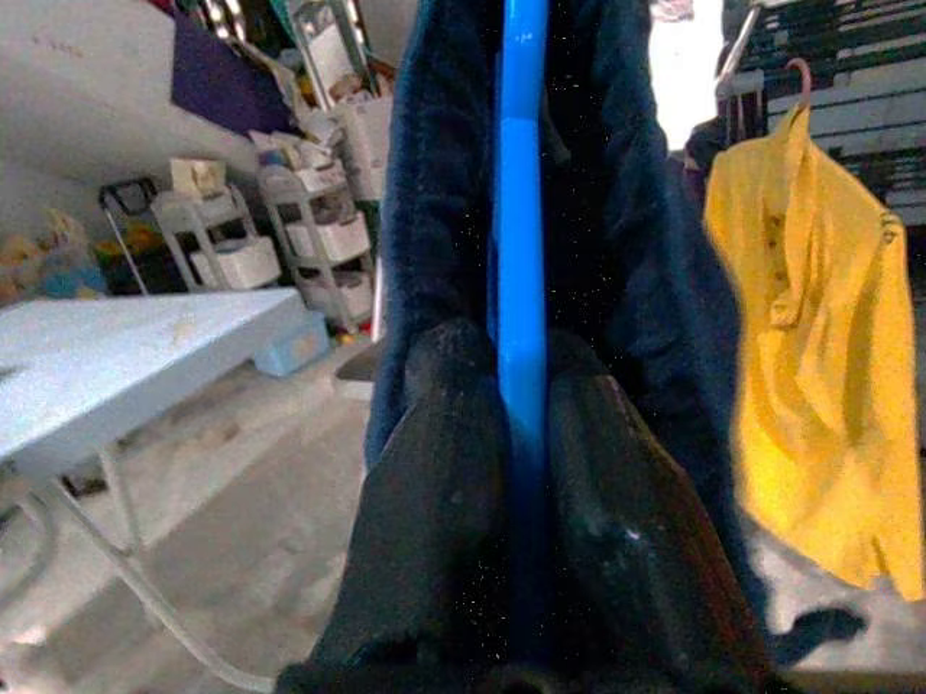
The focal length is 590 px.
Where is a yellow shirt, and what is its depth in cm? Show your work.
Position in the image: (812, 249)
Edges: (792, 111), (847, 579)
Span in the image = sqrt((847 - 792)**2 + (579 - 111)**2) = 471 px
Real span ~ 63.9 cm
Distance from the camera = focal length * real span / span in the image = 590 * 63.9 / 471 = 80.0 cm
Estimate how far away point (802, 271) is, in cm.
74.3
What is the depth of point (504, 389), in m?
0.078
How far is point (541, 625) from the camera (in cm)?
6.9
